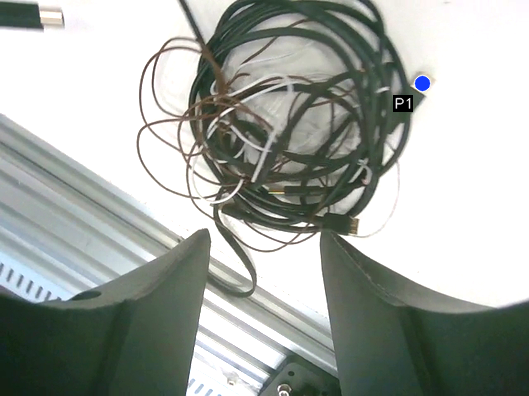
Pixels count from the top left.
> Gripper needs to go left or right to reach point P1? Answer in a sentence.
With respect to the fingers, point P1 is located on the right.
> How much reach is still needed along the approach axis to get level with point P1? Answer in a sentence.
Along the tool axis, point P1 sits beyond the tool tip by 0.151m.
